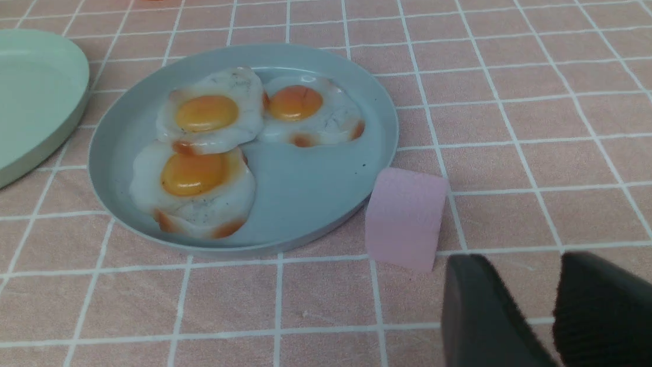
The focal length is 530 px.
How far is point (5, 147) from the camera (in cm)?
35.1
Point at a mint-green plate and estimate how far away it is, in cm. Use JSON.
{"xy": [4, 76], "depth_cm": 41.0}
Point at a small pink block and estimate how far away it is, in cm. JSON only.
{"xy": [409, 194], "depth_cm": 25.4}
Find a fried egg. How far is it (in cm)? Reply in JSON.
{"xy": [192, 189], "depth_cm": 30.4}
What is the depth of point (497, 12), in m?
0.440
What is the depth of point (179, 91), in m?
0.363
